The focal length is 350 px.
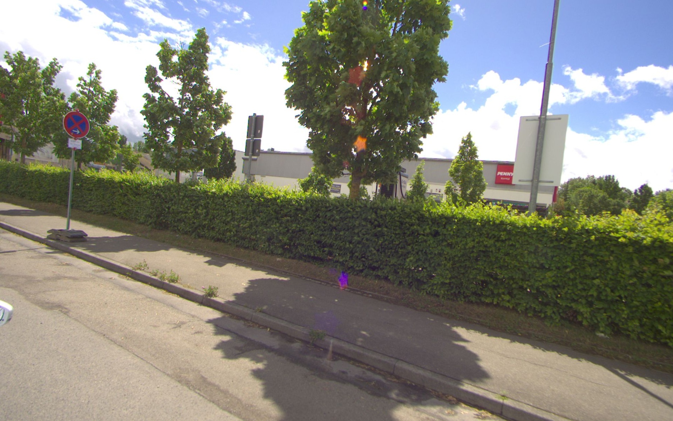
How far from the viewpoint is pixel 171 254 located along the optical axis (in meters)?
8.00

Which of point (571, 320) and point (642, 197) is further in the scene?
point (642, 197)

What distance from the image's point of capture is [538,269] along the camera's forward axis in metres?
5.31

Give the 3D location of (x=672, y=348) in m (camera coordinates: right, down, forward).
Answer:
(4.44, 1.64, 4.59)

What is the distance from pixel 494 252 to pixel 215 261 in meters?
5.70

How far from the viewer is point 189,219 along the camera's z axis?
32.8 ft

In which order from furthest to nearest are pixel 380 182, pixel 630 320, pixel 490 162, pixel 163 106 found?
pixel 490 162, pixel 163 106, pixel 380 182, pixel 630 320

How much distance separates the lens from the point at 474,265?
5781 millimetres

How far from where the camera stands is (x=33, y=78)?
57.4 feet

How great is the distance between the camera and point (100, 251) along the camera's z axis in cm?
741

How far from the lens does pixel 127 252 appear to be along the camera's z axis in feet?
25.4

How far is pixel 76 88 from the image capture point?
14377 millimetres

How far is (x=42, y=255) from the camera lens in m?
6.99

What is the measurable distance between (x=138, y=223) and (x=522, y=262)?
36.8 ft

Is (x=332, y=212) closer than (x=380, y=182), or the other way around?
(x=332, y=212)

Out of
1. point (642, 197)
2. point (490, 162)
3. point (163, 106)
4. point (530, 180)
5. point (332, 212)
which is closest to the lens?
point (530, 180)

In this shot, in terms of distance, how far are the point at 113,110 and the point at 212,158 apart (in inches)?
304

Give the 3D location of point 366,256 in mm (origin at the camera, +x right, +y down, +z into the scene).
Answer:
(565, 722, 6995)

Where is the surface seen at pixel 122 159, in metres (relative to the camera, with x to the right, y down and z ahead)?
(-27.17, -7.31, 43.50)

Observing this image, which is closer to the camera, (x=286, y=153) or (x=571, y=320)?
(x=571, y=320)

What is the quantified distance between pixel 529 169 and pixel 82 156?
16337 mm

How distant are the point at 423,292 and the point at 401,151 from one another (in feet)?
8.76

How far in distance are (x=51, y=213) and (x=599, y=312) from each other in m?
17.0
